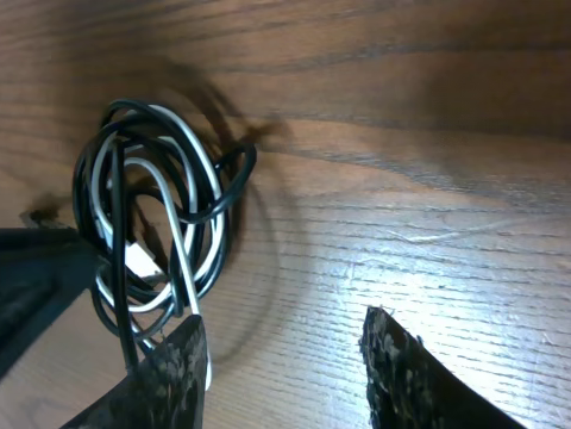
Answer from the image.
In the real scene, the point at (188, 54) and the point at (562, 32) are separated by 13.9 cm, point to point.
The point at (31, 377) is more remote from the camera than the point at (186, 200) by 16.2 cm.
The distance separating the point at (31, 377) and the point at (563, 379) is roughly 38.8 cm.
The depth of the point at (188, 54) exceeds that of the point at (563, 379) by 4.3 cm.
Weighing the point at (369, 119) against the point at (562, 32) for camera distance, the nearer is the point at (562, 32).
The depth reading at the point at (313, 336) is 17.5 cm.
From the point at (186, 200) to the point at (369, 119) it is 8.6 cm.
